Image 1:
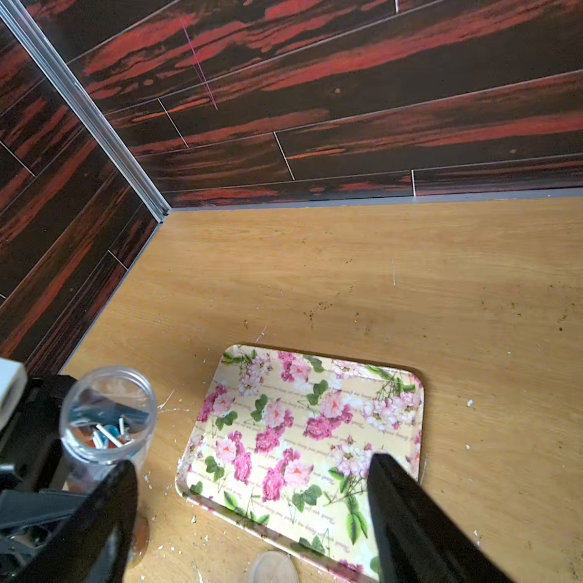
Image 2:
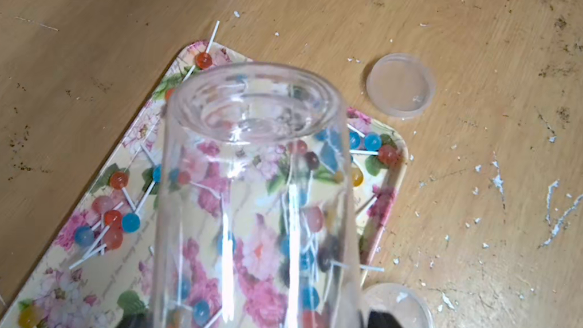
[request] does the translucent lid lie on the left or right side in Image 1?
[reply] left
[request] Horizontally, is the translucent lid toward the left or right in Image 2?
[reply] right
